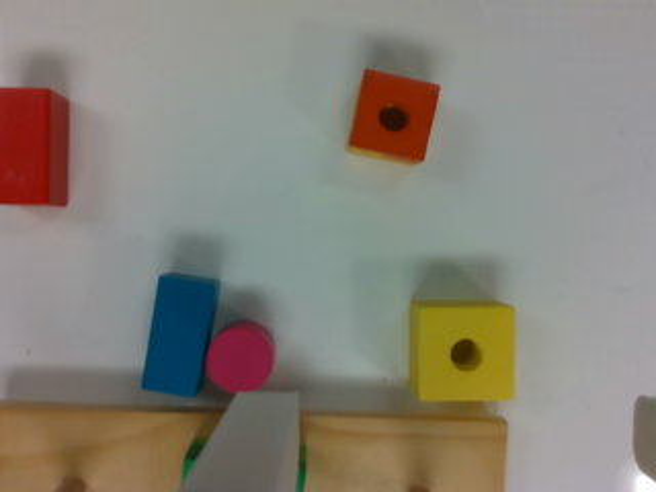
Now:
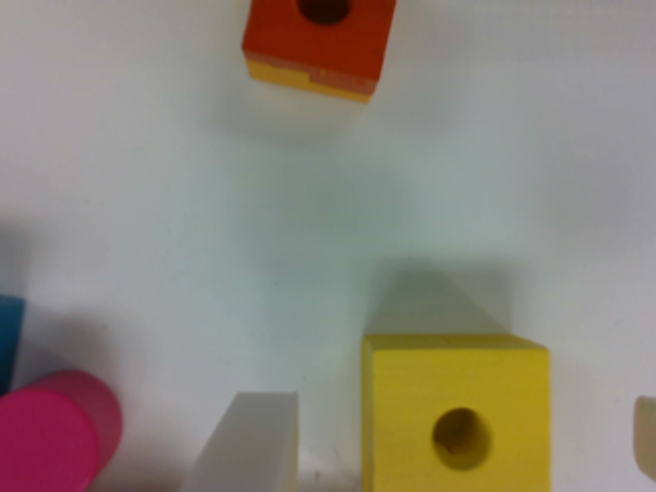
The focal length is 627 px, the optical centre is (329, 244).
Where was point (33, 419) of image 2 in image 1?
[239, 343]
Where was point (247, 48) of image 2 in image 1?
[351, 144]
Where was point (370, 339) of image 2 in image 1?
[415, 302]
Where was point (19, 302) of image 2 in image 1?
[217, 281]
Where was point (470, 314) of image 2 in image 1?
[472, 288]
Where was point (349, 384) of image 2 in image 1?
[402, 328]
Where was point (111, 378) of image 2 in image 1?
[268, 324]
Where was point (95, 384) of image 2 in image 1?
[261, 327]
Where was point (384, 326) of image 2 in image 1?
[422, 296]
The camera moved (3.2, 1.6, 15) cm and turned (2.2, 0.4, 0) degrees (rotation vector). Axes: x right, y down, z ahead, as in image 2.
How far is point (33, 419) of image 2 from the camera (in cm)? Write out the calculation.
Match in image 1: (239, 343)
Lens distortion: small
With the camera's turn undone = (239, 343) rotated by (-2.2, -0.4, 0) degrees = (234, 368)
Disparity in x = 234 - 33 = 201 px
Pixels from centre = 234 - 329 = -95 px
Depth = (focal length * move right - pixels from centre * move ahead) / disparity = (627 * 3.2 - (-95) * 15) / 201 = (2006.4 - (-1425)) / 201 = 3431.4 / 201 = 17.1 cm
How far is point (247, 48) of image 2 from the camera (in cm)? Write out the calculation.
Match in image 1: (351, 144)
Lens distortion: small
With the camera's turn undone = (351, 144) rotated by (-2.2, -0.4, 0) degrees = (347, 169)
Disparity in y = 169 - 48 = 121 px
Pixels from centre = 169 - 244 = -75 px
Depth = (focal length * move down - pixels from centre * move ahead) / disparity = (627 * 1.6 - (-75) * 15) / 121 = (1003.2 - (-1125)) / 121 = 2128.2 / 121 = 17.6 cm
